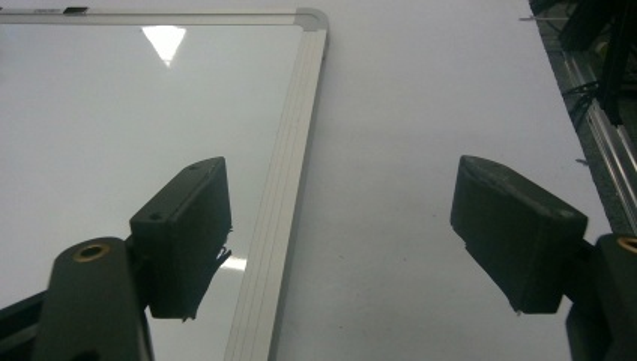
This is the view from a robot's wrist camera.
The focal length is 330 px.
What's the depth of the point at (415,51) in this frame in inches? The depth of the point at (415,51) is 8.7 in.
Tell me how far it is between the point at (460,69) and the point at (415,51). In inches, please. The distance separating the point at (460,69) and the point at (415,51) is roughly 1.3 in.
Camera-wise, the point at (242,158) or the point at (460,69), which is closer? From the camera's viewpoint, the closer of the point at (242,158) and the point at (460,69) is the point at (242,158).
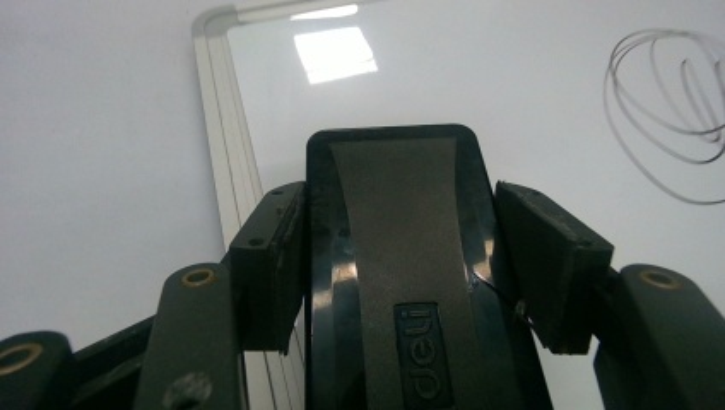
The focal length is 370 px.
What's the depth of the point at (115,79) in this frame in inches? The depth of the point at (115,79) is 7.4 in.
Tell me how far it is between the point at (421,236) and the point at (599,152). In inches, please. The distance separating the point at (421,236) and the point at (599,152) is roughly 4.7 in.
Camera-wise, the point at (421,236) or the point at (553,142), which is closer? From the camera's viewpoint, the closer of the point at (421,236) and the point at (553,142) is the point at (421,236).
